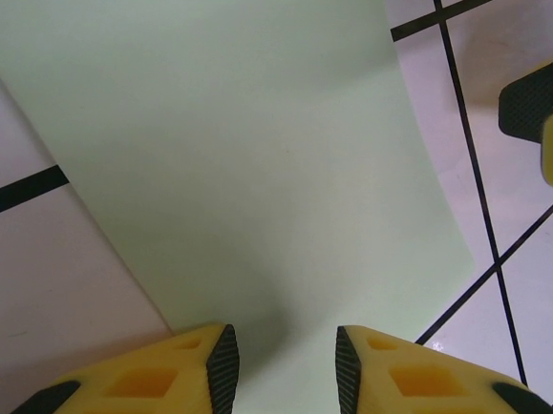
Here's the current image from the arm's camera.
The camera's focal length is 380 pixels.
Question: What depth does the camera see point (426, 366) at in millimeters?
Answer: The z-distance from the camera to point (426, 366) is 69 mm.

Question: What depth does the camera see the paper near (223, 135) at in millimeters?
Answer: The z-distance from the camera to the paper near (223, 135) is 90 mm.

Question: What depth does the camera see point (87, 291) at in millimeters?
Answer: The z-distance from the camera to point (87, 291) is 78 mm.

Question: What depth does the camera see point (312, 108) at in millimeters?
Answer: The z-distance from the camera to point (312, 108) is 102 mm.

